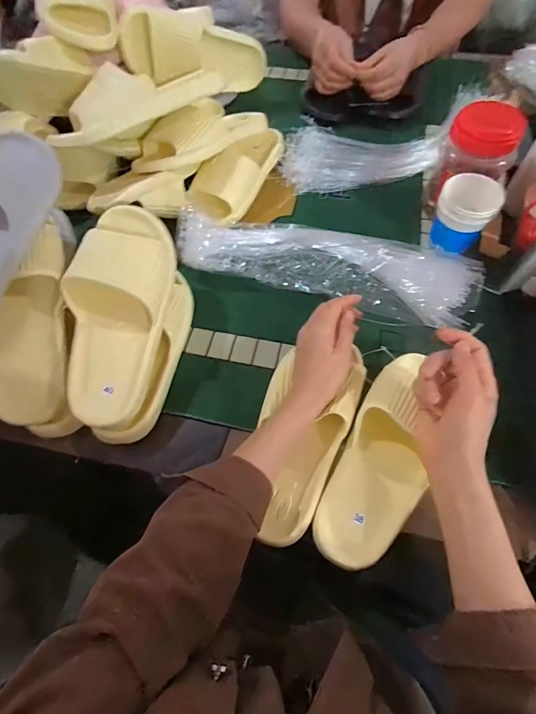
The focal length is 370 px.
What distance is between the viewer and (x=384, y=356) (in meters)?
0.480

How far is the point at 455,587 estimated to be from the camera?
0.320 meters

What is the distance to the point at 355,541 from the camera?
373 millimetres

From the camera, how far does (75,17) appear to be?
0.547m

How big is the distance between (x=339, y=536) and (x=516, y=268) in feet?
1.324

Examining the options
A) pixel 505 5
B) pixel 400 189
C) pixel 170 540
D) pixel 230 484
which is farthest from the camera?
pixel 505 5

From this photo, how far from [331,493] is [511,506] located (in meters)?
0.190

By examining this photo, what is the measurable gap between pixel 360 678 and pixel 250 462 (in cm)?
19.8

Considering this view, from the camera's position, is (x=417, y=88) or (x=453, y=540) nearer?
(x=453, y=540)

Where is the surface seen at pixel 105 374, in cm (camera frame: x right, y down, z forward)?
(-18.3, 1.9, 42.2)

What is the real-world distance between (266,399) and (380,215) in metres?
0.387

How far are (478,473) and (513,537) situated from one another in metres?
0.137

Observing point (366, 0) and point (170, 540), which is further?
point (366, 0)

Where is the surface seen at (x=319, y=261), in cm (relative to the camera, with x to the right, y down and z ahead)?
(7.4, -13.7, 53.5)

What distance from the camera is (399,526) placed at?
375mm

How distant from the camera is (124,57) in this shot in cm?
61.1

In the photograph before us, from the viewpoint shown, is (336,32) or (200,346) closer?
(200,346)

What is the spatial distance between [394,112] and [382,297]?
46.1 centimetres

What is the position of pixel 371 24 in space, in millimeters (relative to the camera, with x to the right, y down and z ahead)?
(238, -765, 859)

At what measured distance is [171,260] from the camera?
448mm

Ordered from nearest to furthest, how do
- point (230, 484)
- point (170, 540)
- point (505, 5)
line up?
point (170, 540) → point (230, 484) → point (505, 5)

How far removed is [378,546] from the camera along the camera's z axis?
36.7 cm

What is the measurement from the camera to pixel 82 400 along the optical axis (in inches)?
16.21
